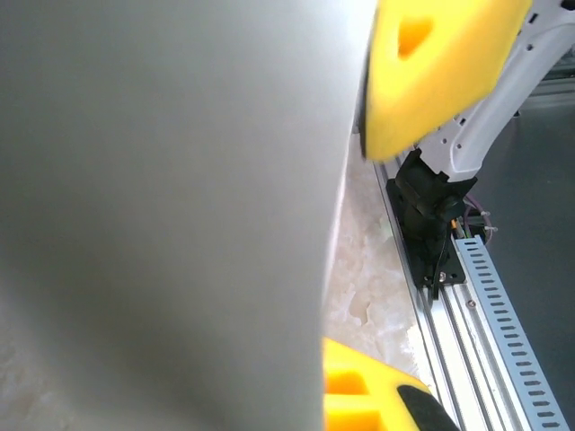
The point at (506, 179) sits 60.1 cm from the camera.
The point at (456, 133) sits 39.2 cm from the camera.
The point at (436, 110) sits 6.2 cm from the camera.
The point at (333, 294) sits 50.1 cm from the camera.
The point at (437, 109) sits 6.2 cm from the camera.
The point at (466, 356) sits 43.8 cm from the camera.
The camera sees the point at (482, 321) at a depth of 46.3 cm.
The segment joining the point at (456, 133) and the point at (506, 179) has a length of 28.4 cm.
